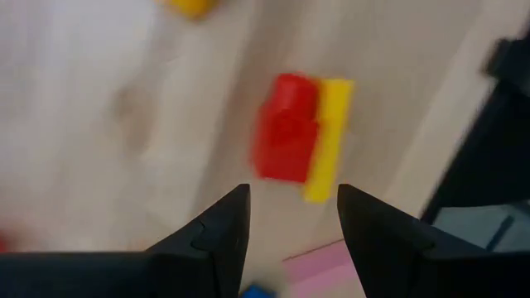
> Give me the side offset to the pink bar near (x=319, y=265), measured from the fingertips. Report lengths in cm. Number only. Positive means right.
3.2
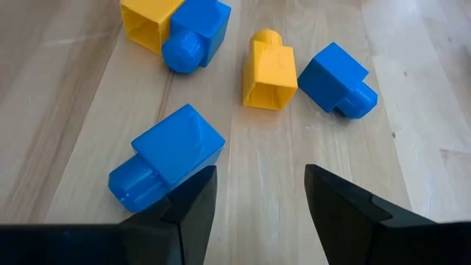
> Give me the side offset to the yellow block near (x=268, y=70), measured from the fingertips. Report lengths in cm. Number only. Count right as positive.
1.0
